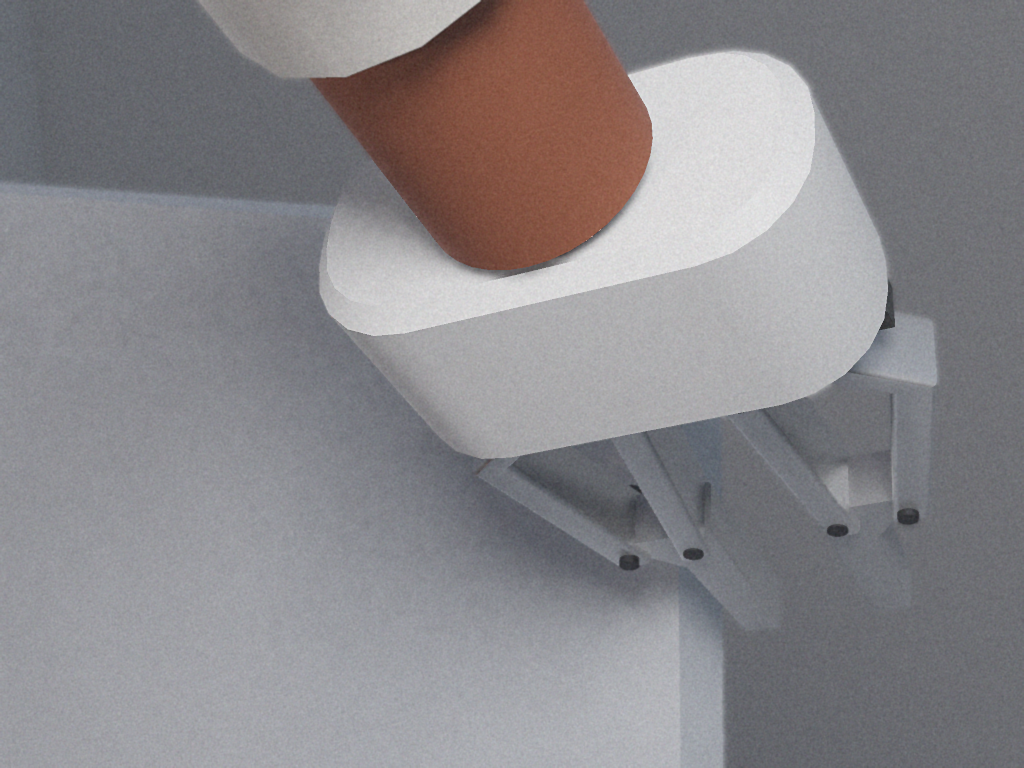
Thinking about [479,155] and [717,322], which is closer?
[479,155]

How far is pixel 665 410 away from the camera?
321mm

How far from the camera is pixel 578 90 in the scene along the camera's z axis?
27.6 cm

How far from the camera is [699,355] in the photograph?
1.006 ft

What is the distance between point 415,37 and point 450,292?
6.4 centimetres

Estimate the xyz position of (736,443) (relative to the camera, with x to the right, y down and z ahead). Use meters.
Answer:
(0.334, 0.088, 2.688)

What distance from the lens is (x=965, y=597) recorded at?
2.494 m

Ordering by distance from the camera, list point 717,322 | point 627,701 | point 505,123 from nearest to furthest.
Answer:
1. point 505,123
2. point 717,322
3. point 627,701

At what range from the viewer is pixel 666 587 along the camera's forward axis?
1.453ft

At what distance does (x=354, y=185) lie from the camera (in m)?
0.329

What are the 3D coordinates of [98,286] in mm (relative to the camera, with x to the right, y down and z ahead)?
(-128, -30, 558)

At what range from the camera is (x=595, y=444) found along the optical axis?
1.471ft

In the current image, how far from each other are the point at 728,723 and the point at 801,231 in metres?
2.582

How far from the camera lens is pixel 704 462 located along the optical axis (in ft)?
1.455

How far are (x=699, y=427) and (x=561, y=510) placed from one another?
70 millimetres

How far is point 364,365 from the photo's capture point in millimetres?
493

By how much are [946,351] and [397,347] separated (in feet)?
7.266

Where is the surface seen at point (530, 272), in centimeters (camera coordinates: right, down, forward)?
(0.3, -1.8, 29.7)

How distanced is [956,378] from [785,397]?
7.202ft

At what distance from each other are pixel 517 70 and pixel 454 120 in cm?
1.2

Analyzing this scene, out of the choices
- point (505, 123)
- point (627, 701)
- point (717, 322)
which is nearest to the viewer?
point (505, 123)

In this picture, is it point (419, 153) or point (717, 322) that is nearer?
point (419, 153)
